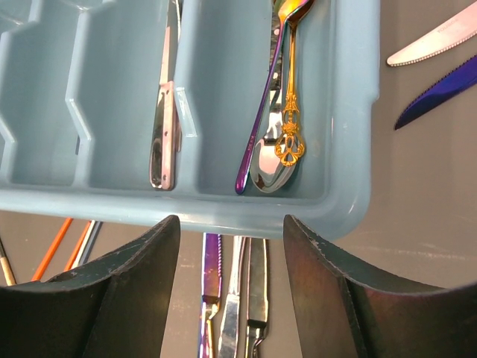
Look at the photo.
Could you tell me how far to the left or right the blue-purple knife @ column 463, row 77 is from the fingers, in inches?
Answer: Roughly 7 in right for the blue-purple knife @ column 463, row 77.
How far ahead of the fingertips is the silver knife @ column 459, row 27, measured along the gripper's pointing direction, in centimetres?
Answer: 17 cm.
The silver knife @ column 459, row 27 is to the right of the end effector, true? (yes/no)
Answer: yes
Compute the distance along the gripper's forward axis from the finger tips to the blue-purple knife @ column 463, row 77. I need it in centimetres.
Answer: Approx. 13 cm.
